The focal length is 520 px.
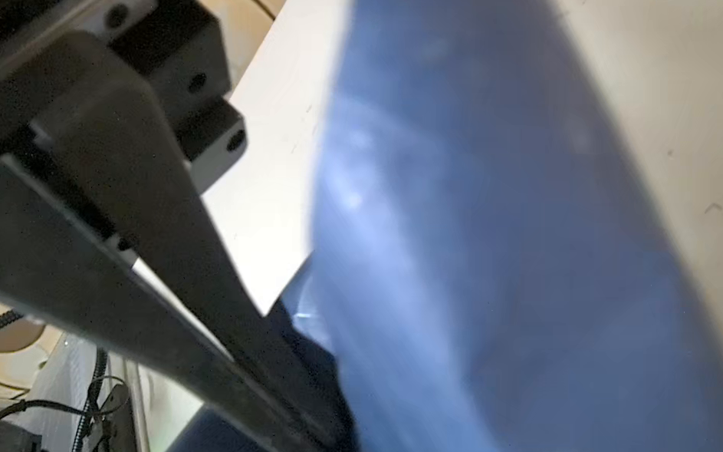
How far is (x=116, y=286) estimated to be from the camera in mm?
90

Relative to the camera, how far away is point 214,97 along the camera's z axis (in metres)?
0.15

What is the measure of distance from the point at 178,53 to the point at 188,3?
0.49 inches

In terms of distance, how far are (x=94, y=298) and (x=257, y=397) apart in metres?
0.03

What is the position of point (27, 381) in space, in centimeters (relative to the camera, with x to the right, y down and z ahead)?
(-48.0, 20.9, 72.9)

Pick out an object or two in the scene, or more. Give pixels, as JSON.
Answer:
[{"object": "paper", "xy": [567, 288]}]

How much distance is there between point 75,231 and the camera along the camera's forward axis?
0.09 metres

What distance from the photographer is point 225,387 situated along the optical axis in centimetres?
9.5

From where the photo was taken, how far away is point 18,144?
0.09 metres

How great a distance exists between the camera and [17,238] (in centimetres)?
8.6

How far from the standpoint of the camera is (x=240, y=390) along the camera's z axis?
0.10 metres

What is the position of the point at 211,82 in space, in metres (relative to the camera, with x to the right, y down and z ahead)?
(-0.040, -0.036, 0.142)

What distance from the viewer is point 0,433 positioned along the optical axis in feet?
1.24
